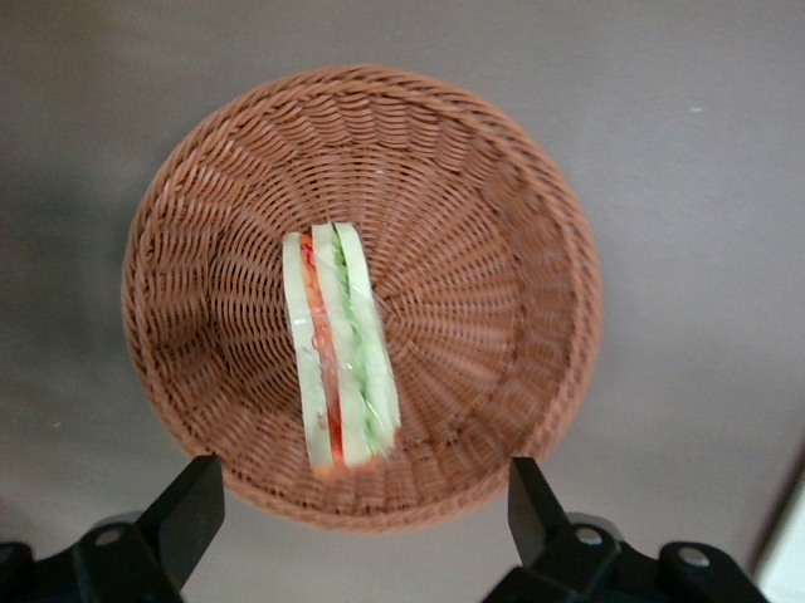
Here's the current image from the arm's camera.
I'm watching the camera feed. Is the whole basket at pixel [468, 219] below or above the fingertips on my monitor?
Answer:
In the frame, the whole basket at pixel [468, 219] is above the fingertips.
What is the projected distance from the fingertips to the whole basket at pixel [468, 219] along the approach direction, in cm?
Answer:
17.4 centimetres more.
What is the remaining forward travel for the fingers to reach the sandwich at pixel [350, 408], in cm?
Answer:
I'd say 8.6 centimetres.
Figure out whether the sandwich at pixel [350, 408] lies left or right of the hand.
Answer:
Confirmed: left.
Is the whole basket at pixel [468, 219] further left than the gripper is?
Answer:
no
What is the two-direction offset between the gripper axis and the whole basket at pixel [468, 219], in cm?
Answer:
Move the gripper 5.4 centimetres to the right and 8.3 centimetres up.
